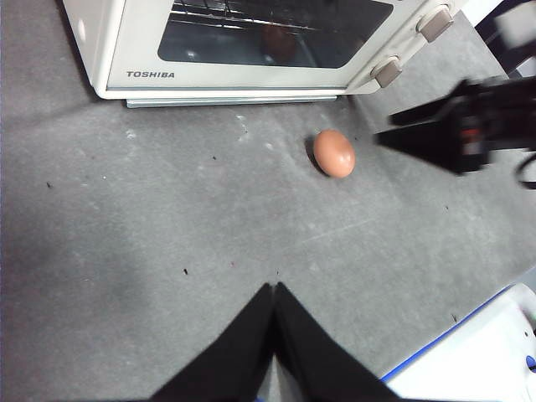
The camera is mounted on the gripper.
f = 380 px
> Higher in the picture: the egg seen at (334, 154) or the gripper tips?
the egg seen at (334, 154)
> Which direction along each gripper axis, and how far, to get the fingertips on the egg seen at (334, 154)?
68 millimetres to the right, 32 millimetres down and 325 millimetres forward
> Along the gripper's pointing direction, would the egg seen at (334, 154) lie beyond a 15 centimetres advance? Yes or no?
yes
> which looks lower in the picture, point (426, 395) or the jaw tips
point (426, 395)
